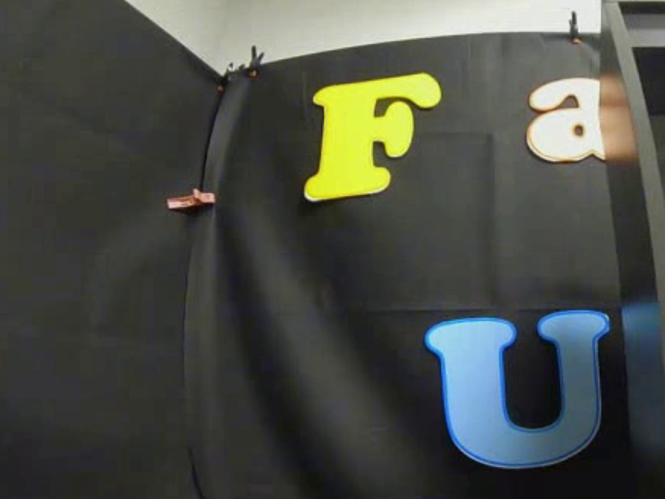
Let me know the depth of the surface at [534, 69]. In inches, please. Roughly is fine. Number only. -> 37
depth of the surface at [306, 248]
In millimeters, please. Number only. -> 961
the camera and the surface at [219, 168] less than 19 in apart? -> No.
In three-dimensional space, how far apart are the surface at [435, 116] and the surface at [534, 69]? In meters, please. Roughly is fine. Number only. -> 0.25
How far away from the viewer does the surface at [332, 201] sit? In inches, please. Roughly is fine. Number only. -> 38
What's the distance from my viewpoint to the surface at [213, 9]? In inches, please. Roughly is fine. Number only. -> 49
